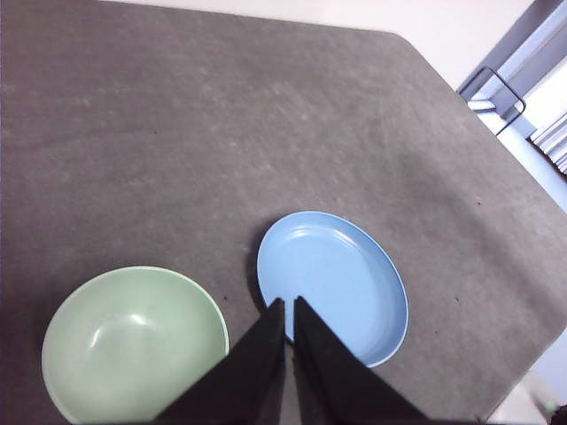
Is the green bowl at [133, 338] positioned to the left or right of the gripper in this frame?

That's left.

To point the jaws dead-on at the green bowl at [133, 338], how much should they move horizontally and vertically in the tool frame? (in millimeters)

The sideways and vertical offset from the gripper's axis to the green bowl at [133, 338] is 142 millimeters to the left and 162 millimeters down.

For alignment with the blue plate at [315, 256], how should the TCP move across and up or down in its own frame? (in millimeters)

Move 31 millimeters to the right and 158 millimeters down.

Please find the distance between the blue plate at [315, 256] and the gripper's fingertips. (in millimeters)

I'd put it at 387 millimeters.

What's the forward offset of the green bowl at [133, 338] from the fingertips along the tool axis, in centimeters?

Estimated 19.6 centimeters.

